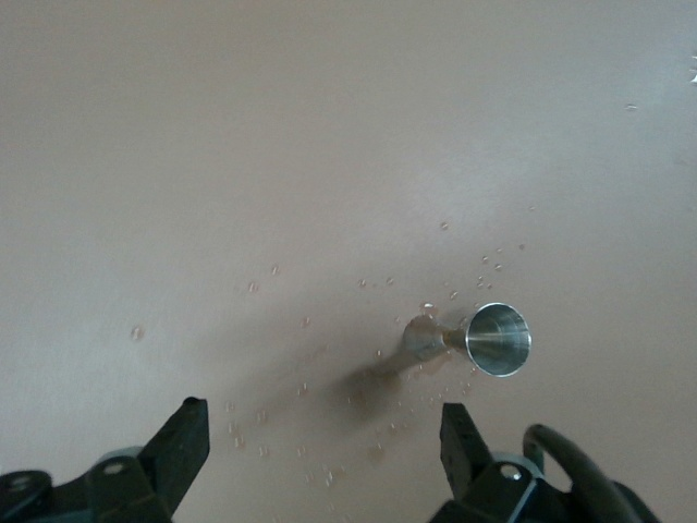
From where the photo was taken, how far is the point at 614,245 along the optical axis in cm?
46.1

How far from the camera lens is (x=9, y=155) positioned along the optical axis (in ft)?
1.05

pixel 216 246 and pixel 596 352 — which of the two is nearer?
pixel 216 246

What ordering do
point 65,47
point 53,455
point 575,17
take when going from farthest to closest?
point 575,17
point 65,47
point 53,455

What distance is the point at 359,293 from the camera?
37.5 centimetres

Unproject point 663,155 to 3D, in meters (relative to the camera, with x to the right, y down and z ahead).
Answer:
(0.375, -0.133, 0.503)

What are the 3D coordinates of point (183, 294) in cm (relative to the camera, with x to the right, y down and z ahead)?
(-13.4, 2.3, 33.6)

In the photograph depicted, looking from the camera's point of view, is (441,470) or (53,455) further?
(441,470)

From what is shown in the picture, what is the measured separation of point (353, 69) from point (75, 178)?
10.37 inches

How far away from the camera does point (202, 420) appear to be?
146 millimetres

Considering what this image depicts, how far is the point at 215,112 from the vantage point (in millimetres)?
367

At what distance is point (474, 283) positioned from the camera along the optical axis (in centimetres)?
40.6

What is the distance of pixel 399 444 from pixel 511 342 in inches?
5.63

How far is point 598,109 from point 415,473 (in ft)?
1.47

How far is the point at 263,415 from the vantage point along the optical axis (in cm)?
33.7

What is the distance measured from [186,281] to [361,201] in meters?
0.17

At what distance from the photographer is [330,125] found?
394mm

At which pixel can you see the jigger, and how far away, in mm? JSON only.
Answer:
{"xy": [478, 339], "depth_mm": 306}
